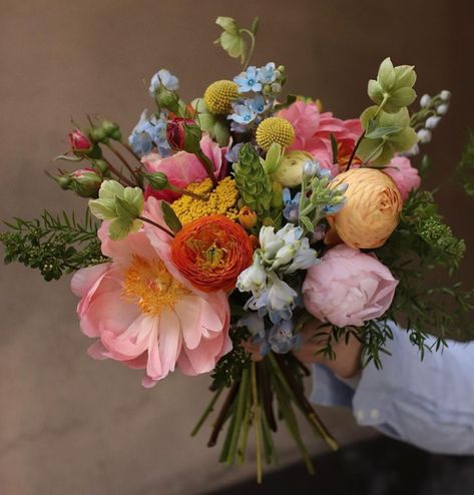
Prompt: I'd like the distance from the camera to the flower stem near x=257, y=422. (in cm)
Response: 86.9 centimeters

Prompt: In this picture, how far from the camera is point x=42, y=340 (cm)?
Response: 98.7 centimeters

Prompt: Distance of the flower stem near x=257, y=422 relative to point x=42, y=340 (cm)?
Response: 26.4 centimeters

Prompt: Looking at this photo, what's the depth of point x=38, y=199 (cm)?
Response: 96.8 centimeters

Prompt: Can you measure point x=7, y=107 to point x=38, y=199 (cm)?
Response: 10.0 centimeters

Prompt: Work out how far point x=216, y=225 is from the camera's viewpoint. (in cm)
Response: 64.7 centimeters

